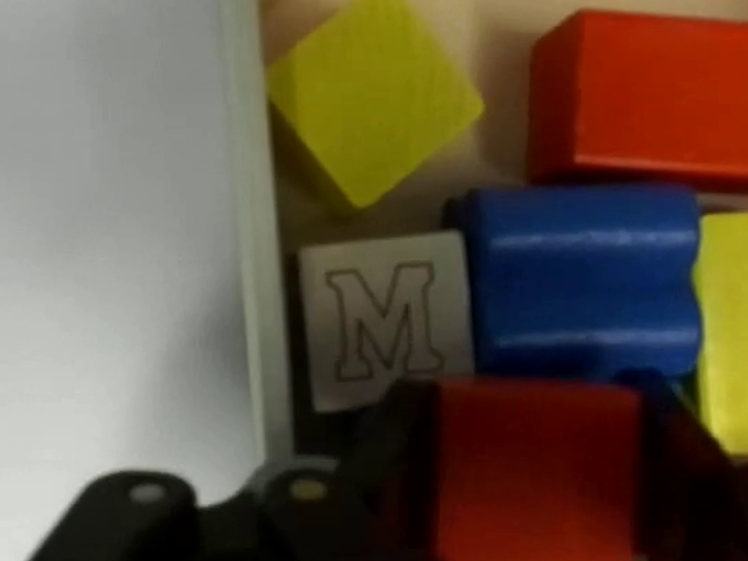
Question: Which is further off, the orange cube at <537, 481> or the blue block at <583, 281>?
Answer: blue block

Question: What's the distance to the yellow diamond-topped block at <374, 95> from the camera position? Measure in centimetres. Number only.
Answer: 19.0

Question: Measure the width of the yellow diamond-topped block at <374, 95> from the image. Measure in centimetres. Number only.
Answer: 3.6

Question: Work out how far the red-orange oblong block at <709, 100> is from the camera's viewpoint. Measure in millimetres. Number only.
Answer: 190

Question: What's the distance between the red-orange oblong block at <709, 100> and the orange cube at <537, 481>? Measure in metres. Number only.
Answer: 0.084

